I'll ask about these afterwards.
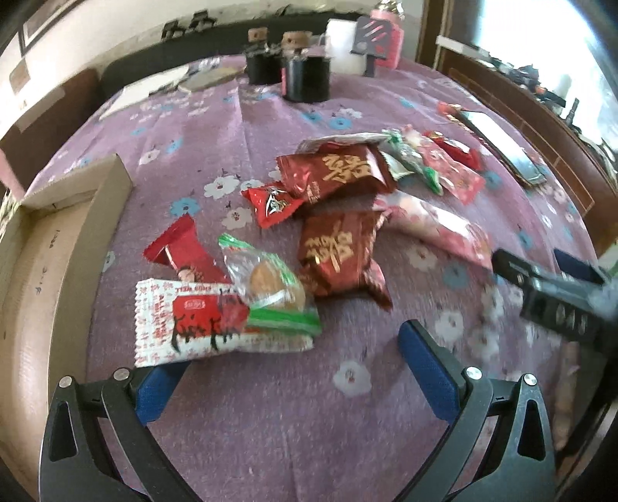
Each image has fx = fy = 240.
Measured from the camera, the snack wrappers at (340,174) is 14 cm away.
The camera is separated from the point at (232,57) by 40 cm.
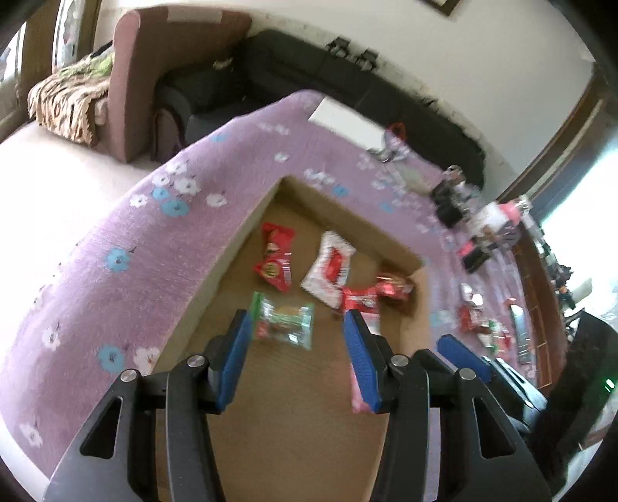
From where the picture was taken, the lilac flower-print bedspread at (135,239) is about 17 cm away.
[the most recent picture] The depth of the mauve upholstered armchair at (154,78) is 77 cm.
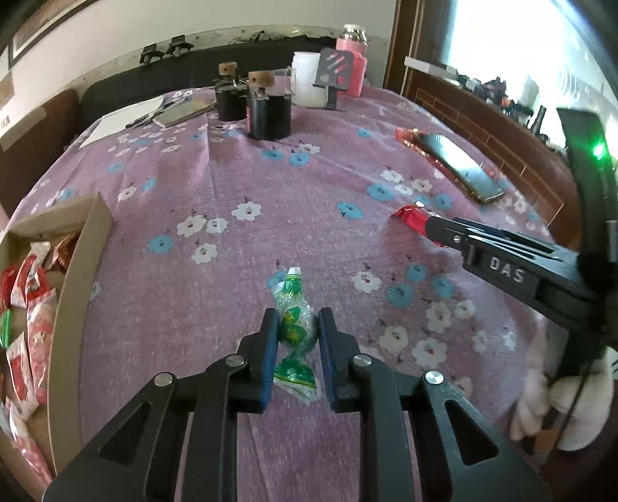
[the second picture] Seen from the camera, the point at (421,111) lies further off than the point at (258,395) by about 99 cm.
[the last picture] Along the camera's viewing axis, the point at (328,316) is 11 cm out.
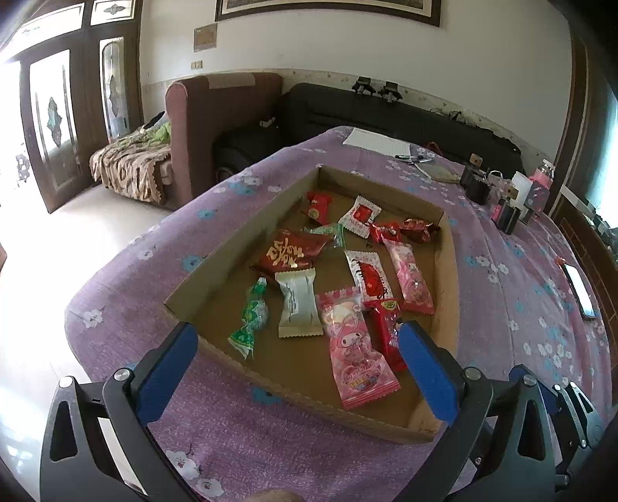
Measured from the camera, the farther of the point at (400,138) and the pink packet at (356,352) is the point at (400,138).
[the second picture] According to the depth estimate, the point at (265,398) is 15 cm from the camera.
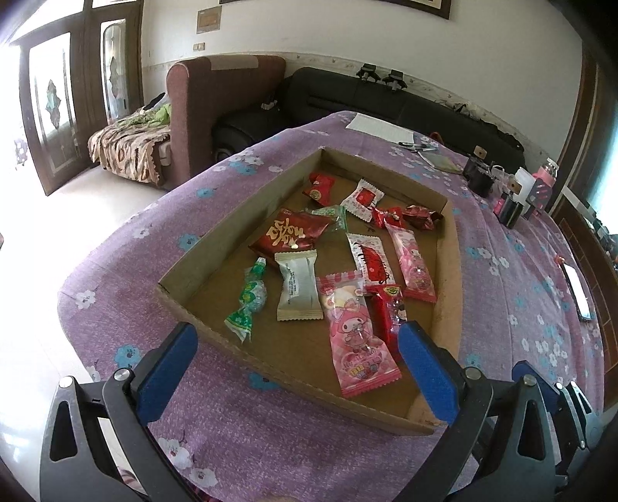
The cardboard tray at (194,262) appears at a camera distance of 17 cm.
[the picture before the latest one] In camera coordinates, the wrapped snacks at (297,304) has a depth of 18 cm.
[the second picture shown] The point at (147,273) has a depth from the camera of 16 cm.
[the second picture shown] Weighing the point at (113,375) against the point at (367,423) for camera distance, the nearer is the point at (113,375).
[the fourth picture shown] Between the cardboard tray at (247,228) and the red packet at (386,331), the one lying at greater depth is the cardboard tray.
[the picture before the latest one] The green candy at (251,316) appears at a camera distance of 17 cm.
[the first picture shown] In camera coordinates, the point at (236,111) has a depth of 22 cm.
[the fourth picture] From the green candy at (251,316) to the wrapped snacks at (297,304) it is 4 cm.
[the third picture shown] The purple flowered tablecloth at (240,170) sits 23 cm from the camera.
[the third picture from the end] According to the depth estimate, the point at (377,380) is 7 cm from the camera.
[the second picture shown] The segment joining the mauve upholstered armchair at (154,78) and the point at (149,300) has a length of 123 cm.
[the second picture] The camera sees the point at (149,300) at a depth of 15 cm.
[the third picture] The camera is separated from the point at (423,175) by 25 cm.
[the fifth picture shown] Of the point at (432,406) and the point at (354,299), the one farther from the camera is the point at (354,299).
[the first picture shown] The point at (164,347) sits 7 cm from the camera.
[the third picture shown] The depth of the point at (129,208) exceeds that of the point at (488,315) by 5 cm.
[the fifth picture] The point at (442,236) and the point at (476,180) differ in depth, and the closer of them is the point at (442,236).
